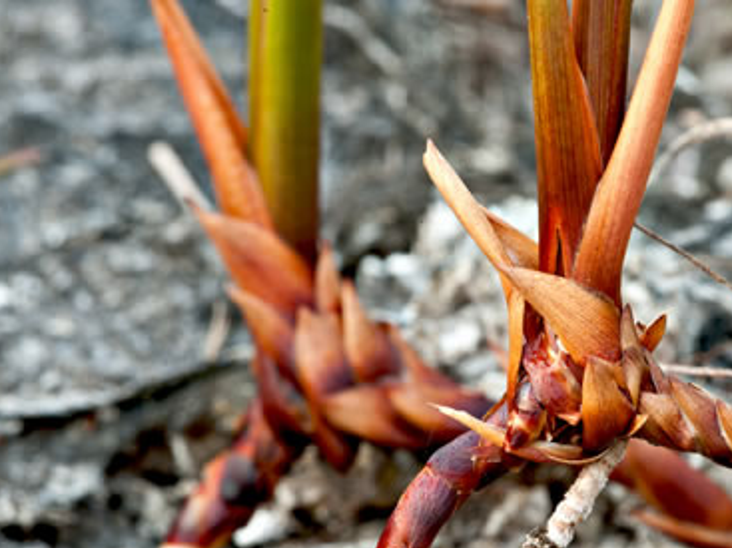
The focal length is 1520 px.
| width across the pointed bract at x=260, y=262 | 0.4 in |
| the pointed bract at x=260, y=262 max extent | 1.0 in |
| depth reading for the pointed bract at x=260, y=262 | 10.0 in |
